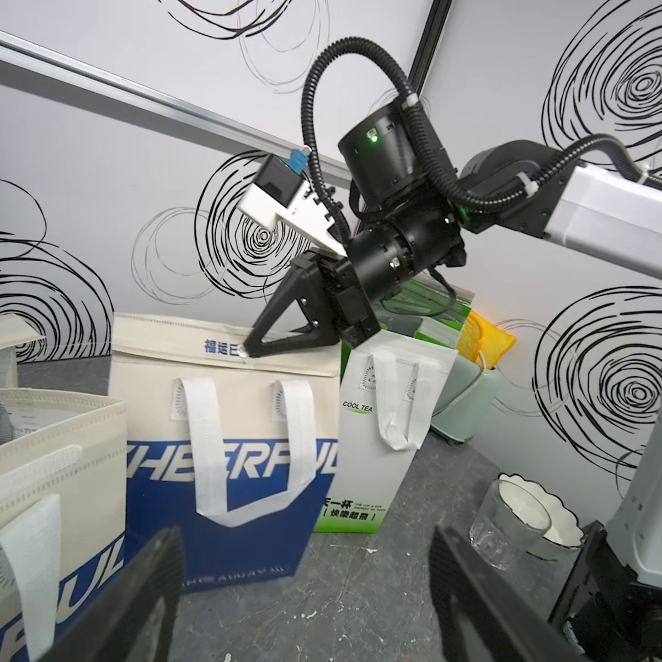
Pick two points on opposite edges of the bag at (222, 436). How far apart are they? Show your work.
Real size ≈ 25.6 cm
Endpoints: (217, 587), (226, 326)
Size in pixels = √((226 − 217)² + (587 − 326)²) = 261 px
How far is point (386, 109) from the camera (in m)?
0.29
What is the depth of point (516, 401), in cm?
78.7
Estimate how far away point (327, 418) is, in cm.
34.1
